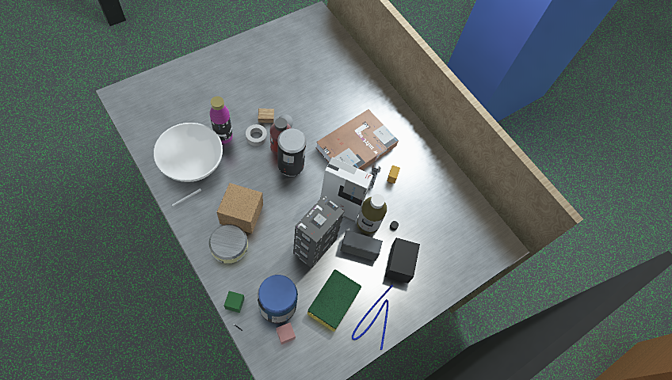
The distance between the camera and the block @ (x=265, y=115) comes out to 1.3 meters.
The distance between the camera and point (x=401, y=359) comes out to 1.8 meters.
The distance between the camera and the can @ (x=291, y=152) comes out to 1.1 meters.
